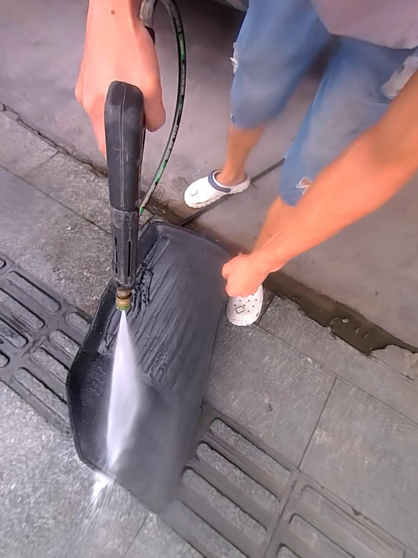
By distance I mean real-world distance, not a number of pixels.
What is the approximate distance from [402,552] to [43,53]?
2.508m

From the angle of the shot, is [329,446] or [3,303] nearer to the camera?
[329,446]

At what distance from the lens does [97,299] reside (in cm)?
96.2

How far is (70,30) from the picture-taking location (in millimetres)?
1504

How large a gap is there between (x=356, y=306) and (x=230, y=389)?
21.59 inches

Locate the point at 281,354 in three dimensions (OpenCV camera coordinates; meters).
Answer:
(0.243, 0.251, 0.878)

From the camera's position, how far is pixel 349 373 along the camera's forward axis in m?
0.862

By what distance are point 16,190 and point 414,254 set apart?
1674mm

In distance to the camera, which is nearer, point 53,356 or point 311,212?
point 311,212

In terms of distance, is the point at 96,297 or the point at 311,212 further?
the point at 96,297

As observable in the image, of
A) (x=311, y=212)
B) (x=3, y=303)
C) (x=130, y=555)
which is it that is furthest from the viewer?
(x=3, y=303)

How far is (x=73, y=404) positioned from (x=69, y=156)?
1.066 m

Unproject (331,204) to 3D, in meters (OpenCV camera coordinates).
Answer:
(0.159, -0.097, 0.342)

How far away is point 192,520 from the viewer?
693 mm

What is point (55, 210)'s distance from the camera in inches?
43.47

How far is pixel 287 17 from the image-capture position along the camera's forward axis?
1.379 feet

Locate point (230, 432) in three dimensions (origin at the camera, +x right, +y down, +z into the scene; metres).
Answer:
(0.063, 0.456, 0.781)

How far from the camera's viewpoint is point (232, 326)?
0.913 meters

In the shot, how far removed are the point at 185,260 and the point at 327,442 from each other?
2.323 ft

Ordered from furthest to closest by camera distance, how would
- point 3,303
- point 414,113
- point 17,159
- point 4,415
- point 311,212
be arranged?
1. point 17,159
2. point 3,303
3. point 4,415
4. point 311,212
5. point 414,113

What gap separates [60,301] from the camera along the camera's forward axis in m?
0.948

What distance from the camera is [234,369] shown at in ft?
2.829

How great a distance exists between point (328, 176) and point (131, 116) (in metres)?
0.251
